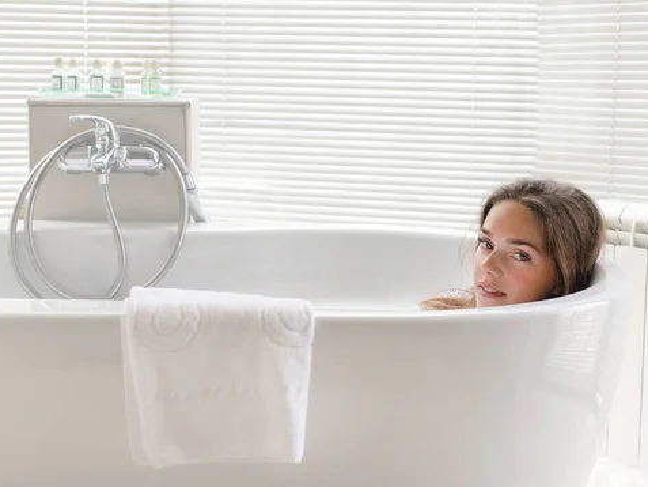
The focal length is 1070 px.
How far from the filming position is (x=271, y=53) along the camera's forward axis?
342 centimetres

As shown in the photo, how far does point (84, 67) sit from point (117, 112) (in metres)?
0.66

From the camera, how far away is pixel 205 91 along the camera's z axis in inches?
137

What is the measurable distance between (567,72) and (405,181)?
598 mm

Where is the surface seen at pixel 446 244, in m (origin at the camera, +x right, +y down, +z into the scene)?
(0.31, 0.00, 2.73)

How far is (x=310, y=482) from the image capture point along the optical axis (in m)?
1.90

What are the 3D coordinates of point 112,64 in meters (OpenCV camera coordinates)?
(-0.61, -0.52, 3.08)

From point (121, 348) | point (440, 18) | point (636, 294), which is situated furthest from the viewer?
point (440, 18)

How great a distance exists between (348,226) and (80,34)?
1.21 m

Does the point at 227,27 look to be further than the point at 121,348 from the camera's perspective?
Yes

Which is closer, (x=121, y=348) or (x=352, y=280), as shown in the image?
(x=121, y=348)

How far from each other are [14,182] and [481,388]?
210 cm

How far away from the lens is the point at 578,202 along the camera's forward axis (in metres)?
2.15

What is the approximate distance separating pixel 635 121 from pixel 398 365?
137 centimetres

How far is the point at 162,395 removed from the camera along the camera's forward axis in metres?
1.73

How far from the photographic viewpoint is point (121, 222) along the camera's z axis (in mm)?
2859

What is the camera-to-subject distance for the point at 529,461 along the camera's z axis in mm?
1906

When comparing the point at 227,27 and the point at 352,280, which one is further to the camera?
the point at 227,27

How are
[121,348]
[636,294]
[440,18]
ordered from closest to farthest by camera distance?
[121,348] < [636,294] < [440,18]

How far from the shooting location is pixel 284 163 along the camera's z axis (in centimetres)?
345

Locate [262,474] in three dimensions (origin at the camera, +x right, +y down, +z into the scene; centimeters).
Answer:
(-11, 41, 189)

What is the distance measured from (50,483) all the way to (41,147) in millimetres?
1251

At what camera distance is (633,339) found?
271cm
